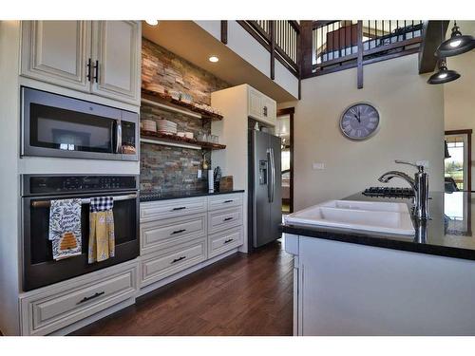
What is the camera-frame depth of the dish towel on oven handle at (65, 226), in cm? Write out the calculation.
Opposite edges: (65, 199), (64, 258)
Real size parallel to the image plane ≈ 37.7 cm
Size in pixels = √((65 - 64)² + (258 - 199)²) = 59 px
Focal length ≈ 240 px
Distance from the camera = focal length · real size / size in pixels = 240 · 37.7 / 59 = 153.4 cm
